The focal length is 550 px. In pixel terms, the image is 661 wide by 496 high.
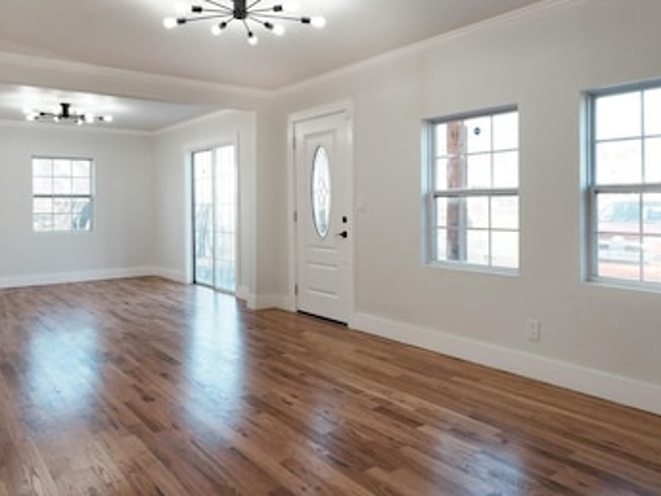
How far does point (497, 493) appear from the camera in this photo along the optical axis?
2.40m

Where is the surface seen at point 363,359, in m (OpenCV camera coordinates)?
(0.25, 0.84, 4.37)

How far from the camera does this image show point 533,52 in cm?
370

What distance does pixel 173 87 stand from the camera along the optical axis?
5.58 metres

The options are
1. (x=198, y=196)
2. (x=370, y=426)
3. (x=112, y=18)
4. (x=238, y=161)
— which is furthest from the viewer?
(x=198, y=196)

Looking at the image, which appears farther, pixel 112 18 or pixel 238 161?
pixel 238 161

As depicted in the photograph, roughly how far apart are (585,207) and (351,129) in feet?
7.82

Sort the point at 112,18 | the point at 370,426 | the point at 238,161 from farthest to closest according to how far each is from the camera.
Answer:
the point at 238,161
the point at 112,18
the point at 370,426

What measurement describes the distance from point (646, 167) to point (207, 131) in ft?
19.6

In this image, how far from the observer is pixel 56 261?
864 centimetres

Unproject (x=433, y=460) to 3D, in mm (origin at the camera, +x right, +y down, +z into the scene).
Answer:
(482, 982, 2679)

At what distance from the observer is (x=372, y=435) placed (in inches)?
116

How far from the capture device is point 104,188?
894 centimetres

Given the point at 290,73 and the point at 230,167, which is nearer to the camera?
the point at 290,73

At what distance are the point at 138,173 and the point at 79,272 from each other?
6.15 ft

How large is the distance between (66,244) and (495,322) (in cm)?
709

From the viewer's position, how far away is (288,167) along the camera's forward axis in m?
6.21

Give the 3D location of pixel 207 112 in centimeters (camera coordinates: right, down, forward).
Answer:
(-171, -191, 755)

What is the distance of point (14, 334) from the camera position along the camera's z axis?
533cm

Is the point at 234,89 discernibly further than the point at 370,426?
Yes

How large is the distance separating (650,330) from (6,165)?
27.6 ft

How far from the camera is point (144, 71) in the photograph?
17.4 ft

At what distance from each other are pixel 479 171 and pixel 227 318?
3109 millimetres
